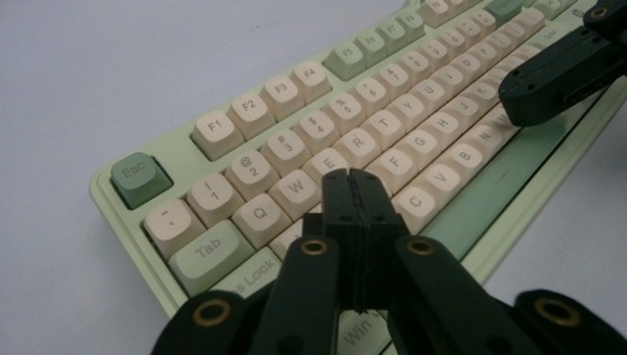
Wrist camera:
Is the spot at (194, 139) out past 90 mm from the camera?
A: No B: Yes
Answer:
B: Yes
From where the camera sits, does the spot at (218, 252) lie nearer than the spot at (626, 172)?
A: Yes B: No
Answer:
A: Yes
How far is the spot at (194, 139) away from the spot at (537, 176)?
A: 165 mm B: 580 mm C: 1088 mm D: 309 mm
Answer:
A: 165 mm
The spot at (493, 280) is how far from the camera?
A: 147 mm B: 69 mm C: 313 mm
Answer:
A: 147 mm
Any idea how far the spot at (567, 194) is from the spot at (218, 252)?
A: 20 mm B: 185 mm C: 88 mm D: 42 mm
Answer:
B: 185 mm
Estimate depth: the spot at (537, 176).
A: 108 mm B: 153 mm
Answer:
B: 153 mm
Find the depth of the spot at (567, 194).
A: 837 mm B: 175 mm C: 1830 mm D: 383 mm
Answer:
B: 175 mm
